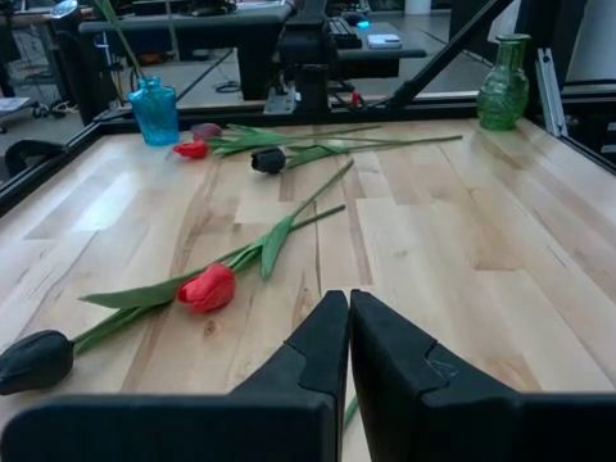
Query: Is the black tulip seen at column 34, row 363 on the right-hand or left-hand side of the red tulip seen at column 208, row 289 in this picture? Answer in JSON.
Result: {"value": "left"}
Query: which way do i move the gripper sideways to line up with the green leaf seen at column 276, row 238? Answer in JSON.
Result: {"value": "left"}
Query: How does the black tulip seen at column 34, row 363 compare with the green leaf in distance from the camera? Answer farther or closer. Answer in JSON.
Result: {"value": "closer"}
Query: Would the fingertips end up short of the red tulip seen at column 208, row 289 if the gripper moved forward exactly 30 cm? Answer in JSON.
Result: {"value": false}
